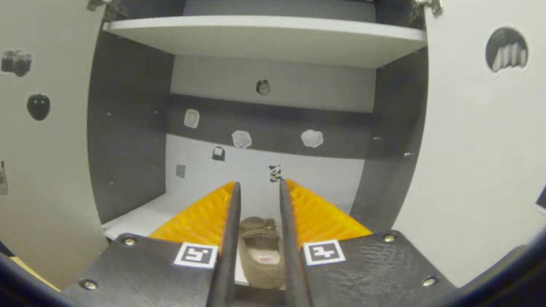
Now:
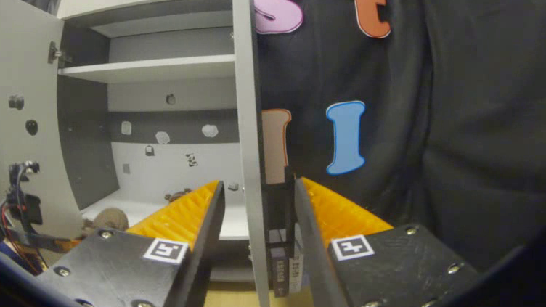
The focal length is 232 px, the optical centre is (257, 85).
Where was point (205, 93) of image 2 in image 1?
[316, 87]
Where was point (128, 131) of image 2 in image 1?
[194, 122]
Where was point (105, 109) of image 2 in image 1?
[166, 90]
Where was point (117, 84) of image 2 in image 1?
[188, 57]
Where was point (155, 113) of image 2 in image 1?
[236, 104]
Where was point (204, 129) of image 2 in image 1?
[304, 135]
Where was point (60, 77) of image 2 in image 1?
[104, 34]
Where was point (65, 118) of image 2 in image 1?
[102, 96]
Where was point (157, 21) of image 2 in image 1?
out of view
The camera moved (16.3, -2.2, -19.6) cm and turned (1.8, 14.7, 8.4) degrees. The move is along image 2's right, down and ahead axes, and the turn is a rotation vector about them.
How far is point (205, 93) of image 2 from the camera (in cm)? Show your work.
In image 1: (316, 87)
Lens distortion: small
Corrected for the turn = (316, 87) rotated by (-1.8, -14.7, -8.4) degrees = (256, 90)
Parallax in x = 256 - 205 = 51 px
Pixels from centre = 256 - 257 = -1 px
Depth = (focal length * move right - pixels from centre * move ahead) / parallax = (232 * 16.3 - (-1) * (-19.6)) / 51 = (3781.6 - 19.6) / 51 = 3762 / 51 = 73.8 cm
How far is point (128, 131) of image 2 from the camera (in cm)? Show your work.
In image 1: (194, 122)
Lens distortion: too large to triangulate
Depth by eye: about 70.2 cm
